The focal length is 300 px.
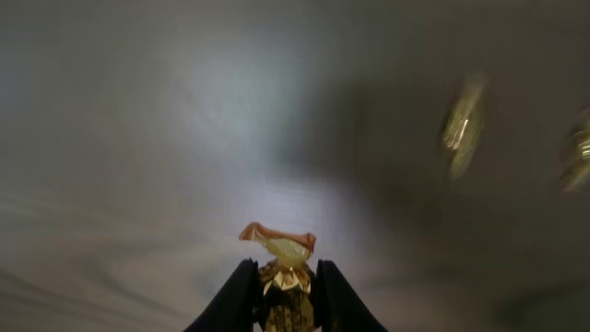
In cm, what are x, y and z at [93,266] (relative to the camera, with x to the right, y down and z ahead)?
(-15.9, 7.7, 23.9)

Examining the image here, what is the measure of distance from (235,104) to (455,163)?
0.155 meters

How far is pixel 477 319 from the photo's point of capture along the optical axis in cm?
22.4

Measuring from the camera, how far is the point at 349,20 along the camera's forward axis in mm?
190

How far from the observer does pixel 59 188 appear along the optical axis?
0.748 ft

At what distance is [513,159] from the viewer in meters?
0.200

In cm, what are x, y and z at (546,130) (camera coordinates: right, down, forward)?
(16.4, -2.5, 19.5)

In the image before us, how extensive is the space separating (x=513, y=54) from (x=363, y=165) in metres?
0.115

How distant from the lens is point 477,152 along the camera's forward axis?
0.658 ft

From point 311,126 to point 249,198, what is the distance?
68 millimetres

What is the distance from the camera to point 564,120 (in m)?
0.193

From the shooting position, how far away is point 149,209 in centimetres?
22.6

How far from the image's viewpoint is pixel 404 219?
21.4cm

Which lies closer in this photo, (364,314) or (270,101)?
(364,314)

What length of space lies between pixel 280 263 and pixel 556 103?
0.699 feet

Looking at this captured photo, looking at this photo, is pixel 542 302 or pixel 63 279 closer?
pixel 542 302

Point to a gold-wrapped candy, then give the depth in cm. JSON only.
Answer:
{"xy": [279, 244], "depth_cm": 8.7}

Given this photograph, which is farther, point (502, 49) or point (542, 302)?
point (542, 302)
